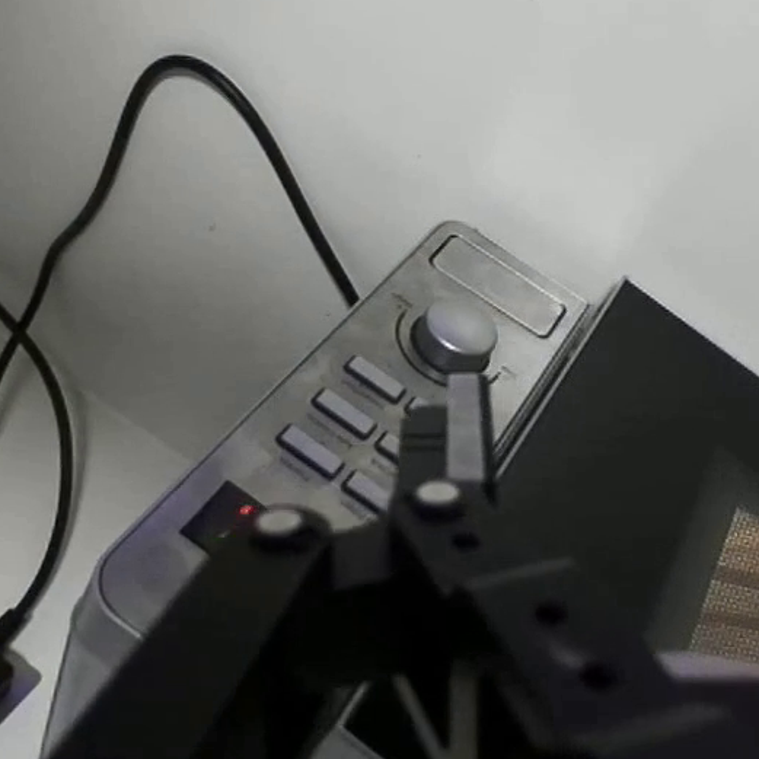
I'm about to grab the knob. How wide is it?
Answer:
3.4 centimetres
what depth is the panel at
Answer:
34.8 centimetres
In this picture, how far from the camera is the knob?
Answer:
38.6 centimetres
Range to the dark door?
Answer:
37.1 centimetres
